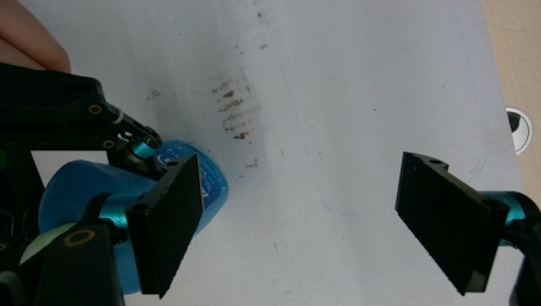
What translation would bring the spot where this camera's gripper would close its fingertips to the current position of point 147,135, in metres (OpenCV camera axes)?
(-0.082, -0.017, 0.052)

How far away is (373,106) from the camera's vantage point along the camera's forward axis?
28.4 centimetres

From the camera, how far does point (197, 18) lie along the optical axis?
28.6 centimetres

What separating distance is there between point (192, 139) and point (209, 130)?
0.022m

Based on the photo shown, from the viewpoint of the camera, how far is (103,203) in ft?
0.240

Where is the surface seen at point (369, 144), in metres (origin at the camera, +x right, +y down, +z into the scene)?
(0.103, -0.008, 0.289)

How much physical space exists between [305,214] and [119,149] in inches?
7.96

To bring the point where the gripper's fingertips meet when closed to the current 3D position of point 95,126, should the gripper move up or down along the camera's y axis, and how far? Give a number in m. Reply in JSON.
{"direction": "up", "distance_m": 0.020}

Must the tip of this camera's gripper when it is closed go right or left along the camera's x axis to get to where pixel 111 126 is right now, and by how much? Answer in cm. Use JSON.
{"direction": "left", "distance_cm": 9.5}

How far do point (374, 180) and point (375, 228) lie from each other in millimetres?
53

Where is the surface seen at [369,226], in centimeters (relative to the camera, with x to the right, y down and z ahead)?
(10.7, 8.0, 29.9)

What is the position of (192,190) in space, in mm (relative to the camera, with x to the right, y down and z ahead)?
(-26, 13, 94)

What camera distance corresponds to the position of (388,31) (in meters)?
0.276

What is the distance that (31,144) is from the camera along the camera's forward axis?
13.8 cm

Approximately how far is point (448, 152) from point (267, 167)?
18.8 centimetres

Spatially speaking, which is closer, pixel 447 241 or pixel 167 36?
pixel 447 241

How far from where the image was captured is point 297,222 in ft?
0.995

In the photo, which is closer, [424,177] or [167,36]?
[424,177]

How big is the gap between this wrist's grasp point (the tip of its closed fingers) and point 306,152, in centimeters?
18.4

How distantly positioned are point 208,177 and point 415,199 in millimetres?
206

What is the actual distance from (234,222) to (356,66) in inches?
8.28

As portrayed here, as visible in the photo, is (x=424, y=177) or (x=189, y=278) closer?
(x=424, y=177)

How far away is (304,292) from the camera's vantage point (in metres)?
0.312

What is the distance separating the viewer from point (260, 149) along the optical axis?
0.297 metres

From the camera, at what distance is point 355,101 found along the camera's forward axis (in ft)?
0.935
